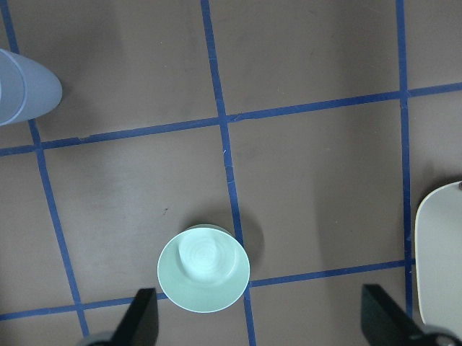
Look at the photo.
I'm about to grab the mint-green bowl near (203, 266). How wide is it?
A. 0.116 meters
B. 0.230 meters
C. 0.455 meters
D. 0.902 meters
A. 0.116 meters

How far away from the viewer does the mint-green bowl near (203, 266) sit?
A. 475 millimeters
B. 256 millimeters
A. 475 millimeters

